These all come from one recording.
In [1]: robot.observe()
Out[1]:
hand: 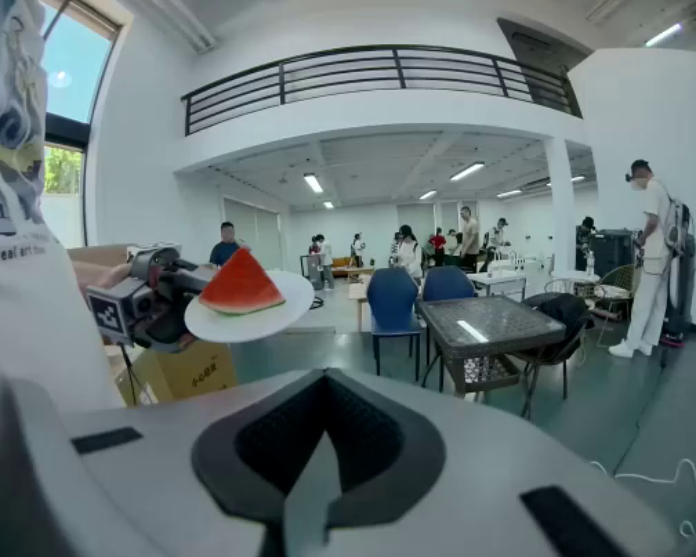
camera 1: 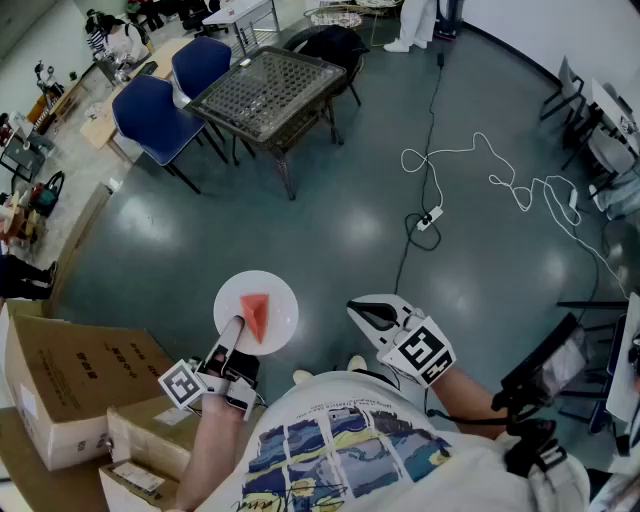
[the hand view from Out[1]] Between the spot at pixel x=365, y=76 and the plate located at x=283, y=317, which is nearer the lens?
the plate located at x=283, y=317
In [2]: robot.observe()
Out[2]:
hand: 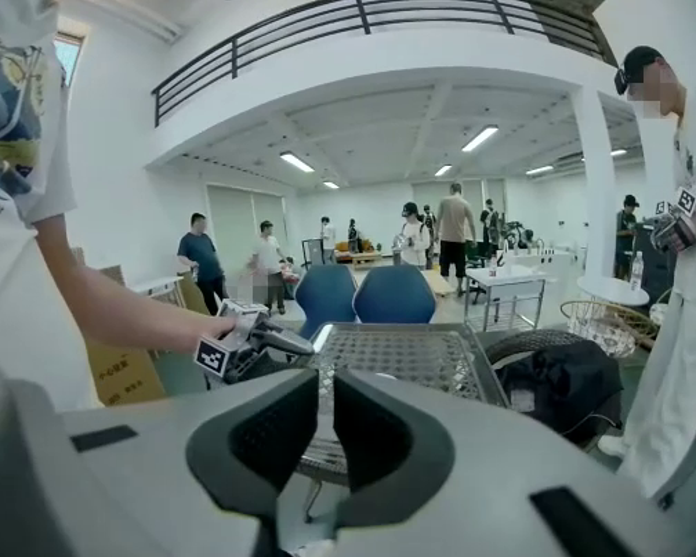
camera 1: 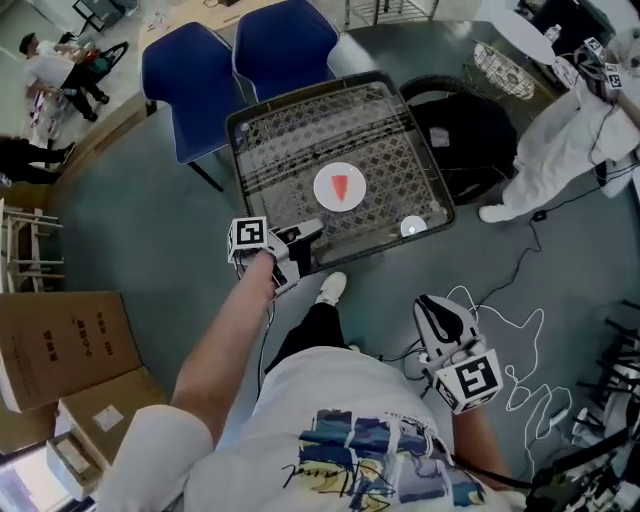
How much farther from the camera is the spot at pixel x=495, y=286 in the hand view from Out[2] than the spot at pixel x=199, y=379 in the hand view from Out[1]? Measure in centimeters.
70 cm
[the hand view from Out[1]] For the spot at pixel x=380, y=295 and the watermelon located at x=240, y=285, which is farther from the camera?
the spot at pixel x=380, y=295
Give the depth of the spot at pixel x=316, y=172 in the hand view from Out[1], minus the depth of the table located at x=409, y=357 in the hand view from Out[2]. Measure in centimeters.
320 cm
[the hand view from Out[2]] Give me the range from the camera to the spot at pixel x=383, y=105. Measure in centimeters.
around 219 cm
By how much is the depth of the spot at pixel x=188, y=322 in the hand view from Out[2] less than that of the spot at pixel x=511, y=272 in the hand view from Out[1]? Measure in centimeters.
214 cm
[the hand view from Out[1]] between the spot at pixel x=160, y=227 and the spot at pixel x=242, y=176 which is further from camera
the spot at pixel x=242, y=176
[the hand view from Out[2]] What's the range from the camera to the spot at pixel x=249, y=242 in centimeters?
around 459 cm
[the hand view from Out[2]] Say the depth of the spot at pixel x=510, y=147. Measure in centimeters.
around 348 cm
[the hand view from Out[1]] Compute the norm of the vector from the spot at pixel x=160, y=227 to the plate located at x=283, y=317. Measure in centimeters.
around 293 cm
